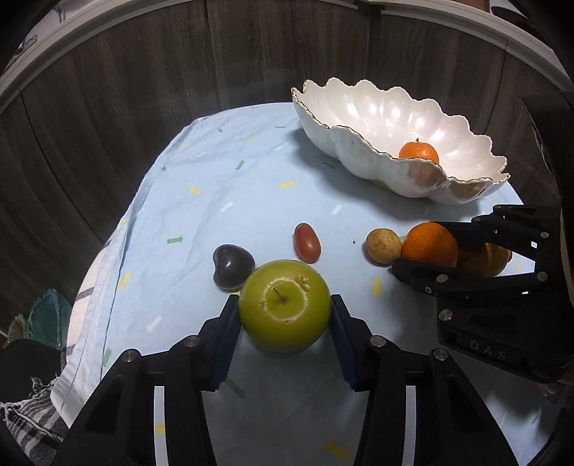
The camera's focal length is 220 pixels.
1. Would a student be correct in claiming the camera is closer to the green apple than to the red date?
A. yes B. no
A. yes
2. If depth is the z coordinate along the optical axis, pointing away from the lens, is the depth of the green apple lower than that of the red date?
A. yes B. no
A. yes
